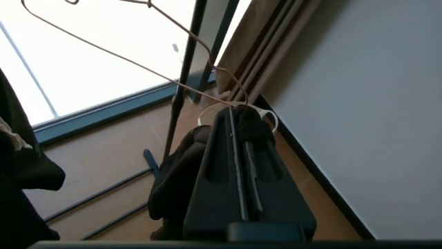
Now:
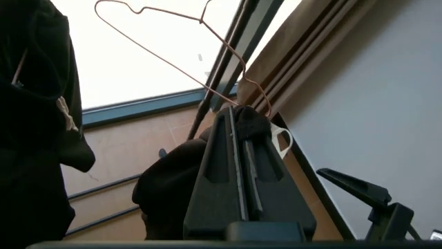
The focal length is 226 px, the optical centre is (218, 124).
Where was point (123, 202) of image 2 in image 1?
[112, 211]
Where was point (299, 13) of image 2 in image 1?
out of view
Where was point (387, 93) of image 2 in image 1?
[365, 60]
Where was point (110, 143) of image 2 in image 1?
[89, 152]
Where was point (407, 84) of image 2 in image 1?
[384, 49]
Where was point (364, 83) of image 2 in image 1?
[342, 53]
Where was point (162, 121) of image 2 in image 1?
[142, 120]
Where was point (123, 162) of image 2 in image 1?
[107, 169]
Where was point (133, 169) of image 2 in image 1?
[118, 174]
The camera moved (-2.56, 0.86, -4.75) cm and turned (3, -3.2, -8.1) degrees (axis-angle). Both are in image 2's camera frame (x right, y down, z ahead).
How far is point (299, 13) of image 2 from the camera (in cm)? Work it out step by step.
Match in image 1: out of view, so can't triangulate
Depth ≈ 95.6 cm
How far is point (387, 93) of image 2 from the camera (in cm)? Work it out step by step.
Match in image 1: (365, 60)
Lens distortion: small
Corrected for the turn = (365, 60) rotated by (-3, 3.2, 8.1) degrees = (389, 93)
Parallax in x = 389 - 387 = 2 px, too small to triangulate
Depth ≈ 101.6 cm
